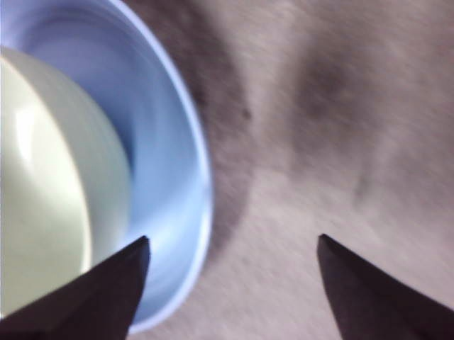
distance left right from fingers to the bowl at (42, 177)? My estimate is 12.4 cm left.
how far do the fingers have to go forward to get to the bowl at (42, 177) Still 8.8 cm.
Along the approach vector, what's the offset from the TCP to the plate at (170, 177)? Roughly 5.7 cm ahead of the tips.
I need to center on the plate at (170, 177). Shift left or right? My answer: left.
